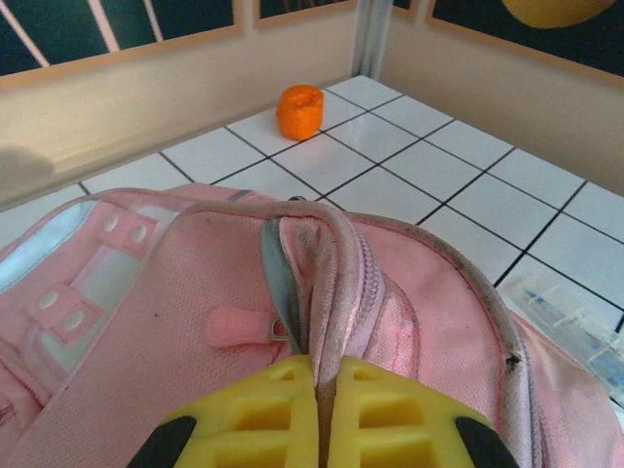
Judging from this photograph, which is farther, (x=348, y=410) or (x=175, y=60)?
(x=175, y=60)

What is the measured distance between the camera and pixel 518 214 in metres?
0.445

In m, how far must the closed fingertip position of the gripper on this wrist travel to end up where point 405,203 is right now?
0.378

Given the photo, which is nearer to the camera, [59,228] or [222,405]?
[222,405]

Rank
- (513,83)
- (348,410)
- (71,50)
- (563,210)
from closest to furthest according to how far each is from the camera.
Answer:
1. (348,410)
2. (71,50)
3. (563,210)
4. (513,83)

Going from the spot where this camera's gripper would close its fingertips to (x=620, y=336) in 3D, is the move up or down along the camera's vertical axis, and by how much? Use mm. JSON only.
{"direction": "down", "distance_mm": 55}

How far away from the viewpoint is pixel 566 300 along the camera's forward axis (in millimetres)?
360

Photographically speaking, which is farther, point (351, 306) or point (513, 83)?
point (513, 83)

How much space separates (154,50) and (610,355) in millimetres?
555

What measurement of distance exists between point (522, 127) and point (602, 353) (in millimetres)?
383

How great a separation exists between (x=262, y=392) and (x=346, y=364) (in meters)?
0.021

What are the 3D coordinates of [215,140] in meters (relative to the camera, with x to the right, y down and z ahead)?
(-0.126, -0.127, 0.514)

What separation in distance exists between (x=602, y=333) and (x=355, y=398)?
364 millimetres

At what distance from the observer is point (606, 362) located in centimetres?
30.6

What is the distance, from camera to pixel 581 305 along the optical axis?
0.357 m

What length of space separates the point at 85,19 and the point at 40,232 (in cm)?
25.2

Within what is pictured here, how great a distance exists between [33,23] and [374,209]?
0.386 meters

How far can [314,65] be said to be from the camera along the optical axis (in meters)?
0.652

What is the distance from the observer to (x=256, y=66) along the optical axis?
1.873 ft

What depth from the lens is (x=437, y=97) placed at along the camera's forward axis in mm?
661

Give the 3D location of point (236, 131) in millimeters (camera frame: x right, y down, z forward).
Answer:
(-102, -145, 533)

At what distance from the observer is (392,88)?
71.8cm

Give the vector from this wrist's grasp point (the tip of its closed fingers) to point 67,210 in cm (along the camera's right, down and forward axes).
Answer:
(-18.1, -5.3, 18.9)

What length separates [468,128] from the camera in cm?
58.1

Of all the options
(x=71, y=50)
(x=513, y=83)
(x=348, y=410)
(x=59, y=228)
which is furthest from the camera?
(x=513, y=83)

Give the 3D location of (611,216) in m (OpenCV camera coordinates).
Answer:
(0.359, -0.023, 0.454)

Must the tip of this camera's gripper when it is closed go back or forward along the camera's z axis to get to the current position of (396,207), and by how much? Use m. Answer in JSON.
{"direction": "forward", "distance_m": 0.348}
